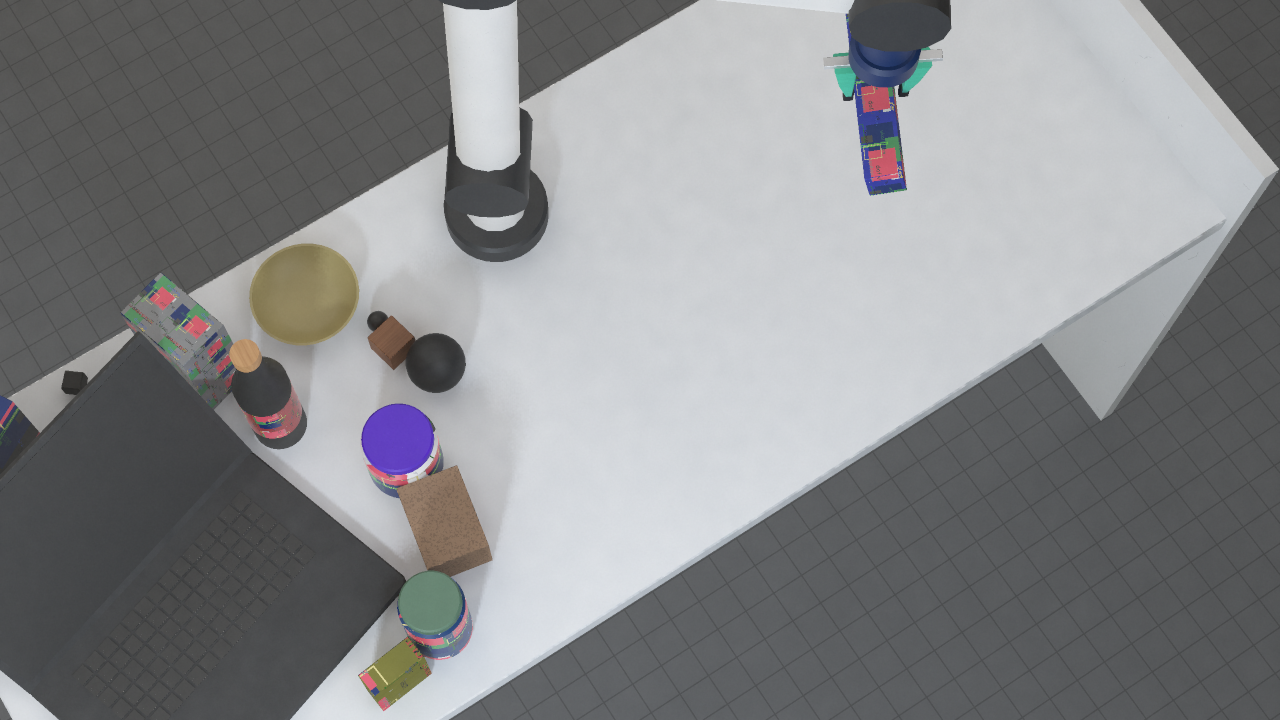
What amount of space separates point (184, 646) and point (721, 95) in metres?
0.885

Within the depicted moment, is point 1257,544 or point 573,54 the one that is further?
point 573,54

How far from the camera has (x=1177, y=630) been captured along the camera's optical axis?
9.819ft

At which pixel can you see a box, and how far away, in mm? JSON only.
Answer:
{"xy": [395, 673], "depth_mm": 2151}

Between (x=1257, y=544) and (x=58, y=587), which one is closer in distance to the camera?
(x=58, y=587)

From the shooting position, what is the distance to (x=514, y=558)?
228.3 centimetres

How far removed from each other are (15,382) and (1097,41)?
1.658 meters

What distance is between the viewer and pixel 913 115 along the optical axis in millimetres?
2467

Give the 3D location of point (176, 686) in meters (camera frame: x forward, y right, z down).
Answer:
(2.221, -0.493, 0.347)

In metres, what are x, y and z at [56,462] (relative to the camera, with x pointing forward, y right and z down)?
(2.147, -0.600, 0.105)

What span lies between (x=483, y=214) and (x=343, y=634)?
0.480 metres

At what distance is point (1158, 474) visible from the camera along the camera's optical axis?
307.2cm

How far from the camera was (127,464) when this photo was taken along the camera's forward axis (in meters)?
2.206

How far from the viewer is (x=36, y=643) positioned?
2.203 m

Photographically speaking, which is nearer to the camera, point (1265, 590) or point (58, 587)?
point (58, 587)

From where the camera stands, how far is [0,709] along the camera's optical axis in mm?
2948

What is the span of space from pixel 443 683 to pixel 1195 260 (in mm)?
1052

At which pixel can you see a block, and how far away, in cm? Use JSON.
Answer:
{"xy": [391, 342], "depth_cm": 232.8}

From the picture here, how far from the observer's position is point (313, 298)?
2381 mm
